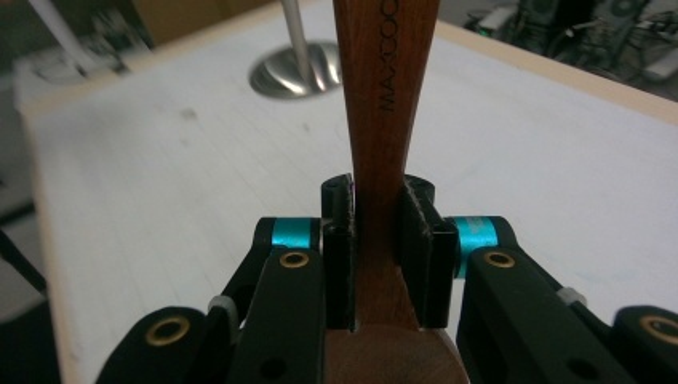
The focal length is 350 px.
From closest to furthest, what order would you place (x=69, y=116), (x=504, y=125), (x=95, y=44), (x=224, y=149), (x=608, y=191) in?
(x=608, y=191)
(x=504, y=125)
(x=224, y=149)
(x=69, y=116)
(x=95, y=44)

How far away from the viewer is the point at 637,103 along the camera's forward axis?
1.122 feet

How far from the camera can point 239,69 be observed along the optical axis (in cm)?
49.0

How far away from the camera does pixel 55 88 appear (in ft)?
5.705

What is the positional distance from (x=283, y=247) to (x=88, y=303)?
26.6 centimetres

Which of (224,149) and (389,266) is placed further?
(224,149)

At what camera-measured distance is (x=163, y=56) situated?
1.875ft

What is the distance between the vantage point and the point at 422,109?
37.6 centimetres

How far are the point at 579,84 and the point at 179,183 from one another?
1.420 feet

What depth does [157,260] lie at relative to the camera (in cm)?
28.4

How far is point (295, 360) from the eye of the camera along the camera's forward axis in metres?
0.045

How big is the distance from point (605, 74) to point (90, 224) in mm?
1792

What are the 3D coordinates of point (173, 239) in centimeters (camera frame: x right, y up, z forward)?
(-14.1, -4.1, 29.6)

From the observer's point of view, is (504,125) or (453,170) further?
(504,125)

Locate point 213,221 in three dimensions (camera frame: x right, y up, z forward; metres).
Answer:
(-0.110, -0.027, 0.304)

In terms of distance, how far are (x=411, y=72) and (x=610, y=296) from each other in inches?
9.34

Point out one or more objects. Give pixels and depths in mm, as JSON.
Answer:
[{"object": "wooden spoon", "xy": [384, 160], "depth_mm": 84}]

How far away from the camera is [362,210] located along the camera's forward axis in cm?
9.4
